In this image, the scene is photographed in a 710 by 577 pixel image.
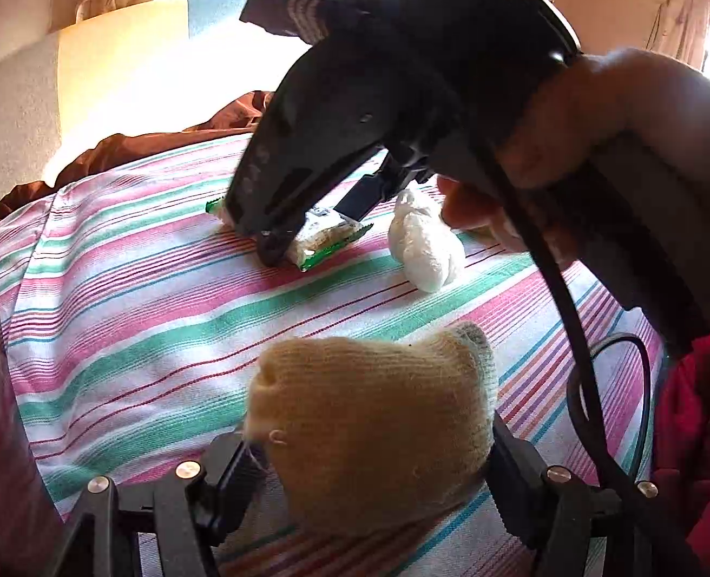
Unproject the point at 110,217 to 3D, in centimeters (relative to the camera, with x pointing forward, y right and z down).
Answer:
(22.0, -20.6, -6.4)

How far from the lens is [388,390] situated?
0.272ft

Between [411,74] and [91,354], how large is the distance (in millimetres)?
173

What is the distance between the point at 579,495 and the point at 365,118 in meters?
0.110

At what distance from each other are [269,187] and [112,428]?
0.111 metres

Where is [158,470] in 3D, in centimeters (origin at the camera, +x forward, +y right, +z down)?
(9.0, -7.1, 6.2)

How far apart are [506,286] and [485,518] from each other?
0.144m

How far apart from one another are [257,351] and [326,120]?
9.8 centimetres

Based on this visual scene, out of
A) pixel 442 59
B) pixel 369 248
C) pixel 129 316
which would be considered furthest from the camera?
pixel 369 248

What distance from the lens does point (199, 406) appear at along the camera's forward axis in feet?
0.371

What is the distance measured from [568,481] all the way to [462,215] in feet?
0.284

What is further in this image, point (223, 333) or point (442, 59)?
point (223, 333)

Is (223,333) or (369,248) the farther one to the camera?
(369,248)

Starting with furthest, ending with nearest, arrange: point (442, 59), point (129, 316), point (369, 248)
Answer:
point (369, 248) > point (129, 316) > point (442, 59)

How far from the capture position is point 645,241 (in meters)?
0.064

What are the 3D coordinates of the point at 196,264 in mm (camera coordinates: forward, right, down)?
(182, -95, -15)

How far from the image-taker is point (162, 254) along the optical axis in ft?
0.615

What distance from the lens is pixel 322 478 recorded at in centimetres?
7.6

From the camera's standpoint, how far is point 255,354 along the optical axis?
13.7 cm

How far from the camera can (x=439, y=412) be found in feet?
0.271

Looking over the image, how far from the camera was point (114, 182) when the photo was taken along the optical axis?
0.274 meters

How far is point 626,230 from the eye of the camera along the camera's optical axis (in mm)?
67

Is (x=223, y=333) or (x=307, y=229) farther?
(x=307, y=229)
